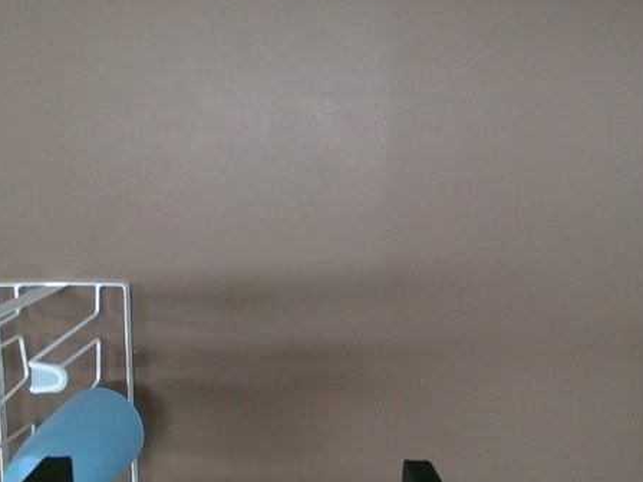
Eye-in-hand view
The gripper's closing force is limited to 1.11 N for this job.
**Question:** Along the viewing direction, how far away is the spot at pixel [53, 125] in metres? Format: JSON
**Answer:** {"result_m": 0.489}

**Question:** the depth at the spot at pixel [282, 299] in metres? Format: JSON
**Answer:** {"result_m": 0.523}

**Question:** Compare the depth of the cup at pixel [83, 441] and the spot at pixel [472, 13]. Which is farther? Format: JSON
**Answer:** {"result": "spot at pixel [472, 13]"}

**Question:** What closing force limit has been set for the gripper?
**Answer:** The closing force limit is 1.11 N.

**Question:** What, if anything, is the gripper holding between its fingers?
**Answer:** The gripper is not holding anything between its fingers.

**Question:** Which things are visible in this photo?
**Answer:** A white wire rack, a rounded light blue object, two dark gripper tips and a plain brownish-grey surface are visible.

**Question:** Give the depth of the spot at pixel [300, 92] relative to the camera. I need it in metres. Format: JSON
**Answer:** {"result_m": 0.505}

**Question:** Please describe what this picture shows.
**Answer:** The picture shows a plain brownish-grey surface with soft shadows, a white wire rack and a light blue rounded object at the lower left, and two dark gripper tips at the bottom edge.

